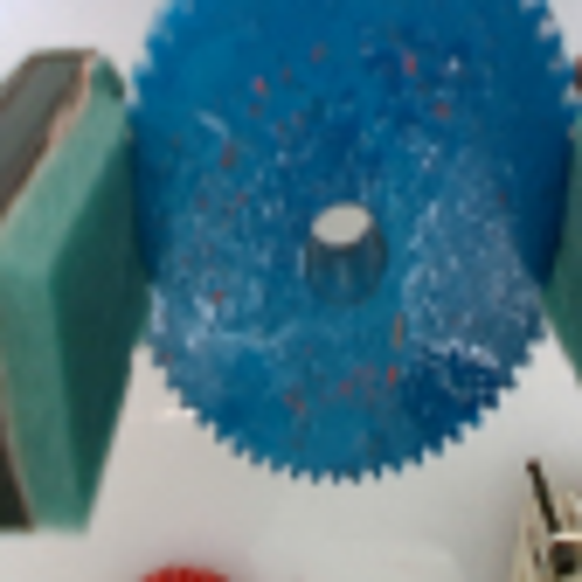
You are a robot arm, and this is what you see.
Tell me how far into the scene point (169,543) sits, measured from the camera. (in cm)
38.1 centimetres

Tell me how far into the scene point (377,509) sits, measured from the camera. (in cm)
37.0 centimetres

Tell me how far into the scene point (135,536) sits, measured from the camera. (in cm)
37.7 centimetres

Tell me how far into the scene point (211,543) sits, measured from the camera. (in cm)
38.0 centimetres

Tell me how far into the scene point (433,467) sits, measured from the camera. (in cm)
36.3 centimetres

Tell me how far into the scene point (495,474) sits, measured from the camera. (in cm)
36.8 centimetres

